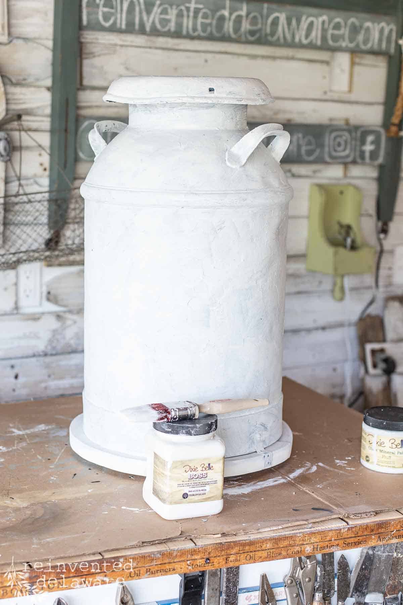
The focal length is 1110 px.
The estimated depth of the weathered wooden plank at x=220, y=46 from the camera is 2.34m.
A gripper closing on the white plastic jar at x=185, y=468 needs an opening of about 0.11m.
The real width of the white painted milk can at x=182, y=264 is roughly 0.31m.
